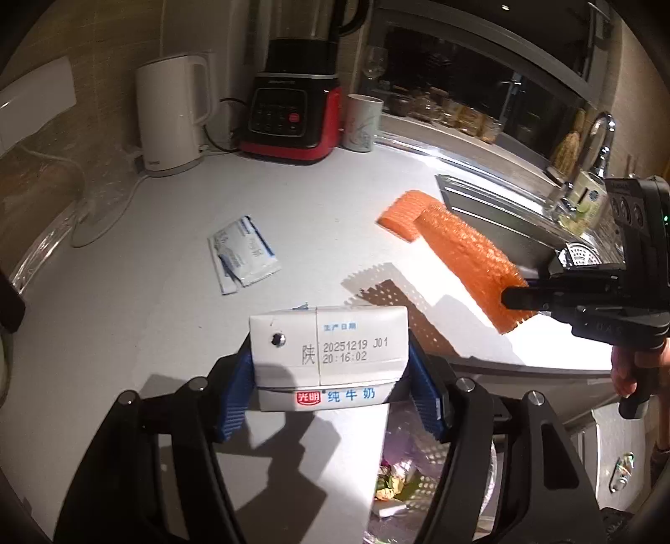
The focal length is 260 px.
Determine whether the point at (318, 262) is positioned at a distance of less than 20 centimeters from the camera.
no

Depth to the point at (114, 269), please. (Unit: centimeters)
approximately 26.1 centimeters

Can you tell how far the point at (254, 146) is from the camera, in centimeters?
approximately 48.1 centimeters

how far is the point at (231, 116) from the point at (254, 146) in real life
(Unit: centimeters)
approximately 11.9 centimeters

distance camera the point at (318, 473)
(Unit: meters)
approximately 0.159 meters

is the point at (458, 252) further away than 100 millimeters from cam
yes

